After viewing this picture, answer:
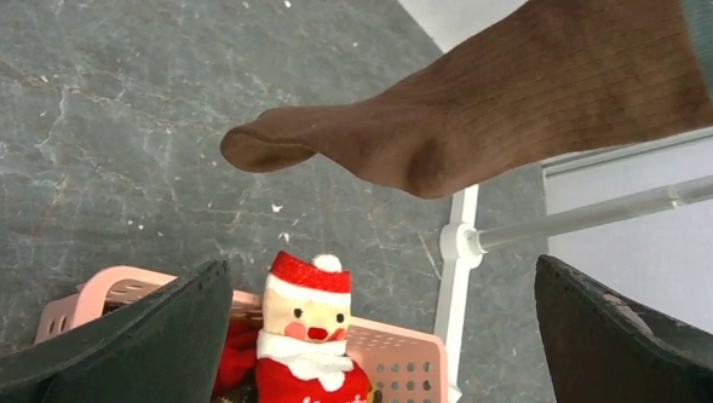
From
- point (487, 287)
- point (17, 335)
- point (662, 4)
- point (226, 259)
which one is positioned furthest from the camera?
point (487, 287)

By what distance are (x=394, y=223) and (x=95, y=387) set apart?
485mm

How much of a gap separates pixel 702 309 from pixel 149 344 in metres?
0.870

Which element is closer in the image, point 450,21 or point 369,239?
point 369,239

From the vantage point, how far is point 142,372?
9.6 centimetres

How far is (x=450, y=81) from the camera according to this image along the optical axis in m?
0.247

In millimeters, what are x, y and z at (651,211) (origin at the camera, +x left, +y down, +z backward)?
(-283, 9, -482)

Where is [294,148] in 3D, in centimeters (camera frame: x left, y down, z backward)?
(3.5, -3.1, -30.6)

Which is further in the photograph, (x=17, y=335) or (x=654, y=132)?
(x=17, y=335)

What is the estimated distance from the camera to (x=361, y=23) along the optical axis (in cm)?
59.5

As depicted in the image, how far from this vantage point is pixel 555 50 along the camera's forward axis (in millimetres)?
212

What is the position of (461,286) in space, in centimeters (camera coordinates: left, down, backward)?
(-12.5, 10.0, -60.9)

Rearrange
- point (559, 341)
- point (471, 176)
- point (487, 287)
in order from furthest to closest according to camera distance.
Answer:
1. point (487, 287)
2. point (471, 176)
3. point (559, 341)

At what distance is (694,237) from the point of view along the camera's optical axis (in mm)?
796

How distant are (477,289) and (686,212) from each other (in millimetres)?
420

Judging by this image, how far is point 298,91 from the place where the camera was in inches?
19.20

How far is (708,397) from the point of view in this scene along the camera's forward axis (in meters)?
0.065

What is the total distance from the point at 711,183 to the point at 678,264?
41.3 centimetres

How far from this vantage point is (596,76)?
207 mm

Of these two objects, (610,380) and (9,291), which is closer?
(610,380)

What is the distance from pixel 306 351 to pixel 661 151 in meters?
0.834

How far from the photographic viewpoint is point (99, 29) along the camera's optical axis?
0.351 meters

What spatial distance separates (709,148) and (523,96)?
80.7cm
